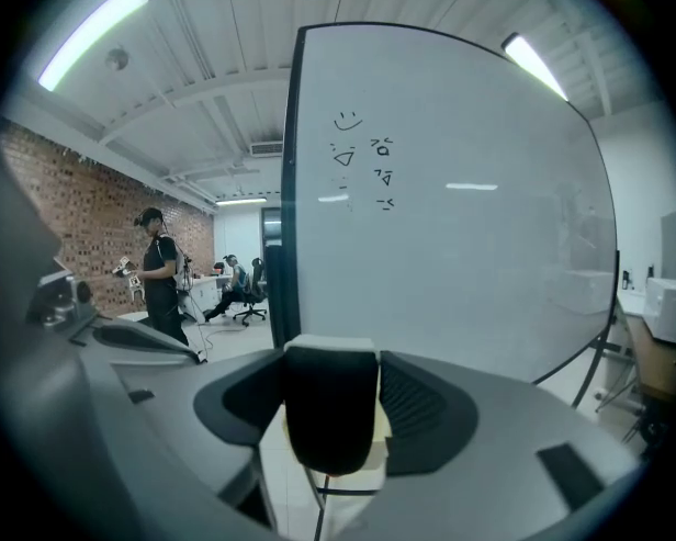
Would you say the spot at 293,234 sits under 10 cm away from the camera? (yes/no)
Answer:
no
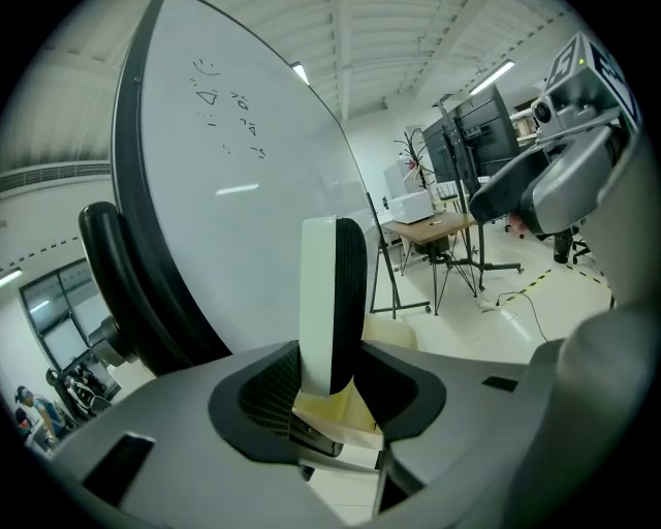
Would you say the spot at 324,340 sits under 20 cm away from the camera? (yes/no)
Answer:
yes
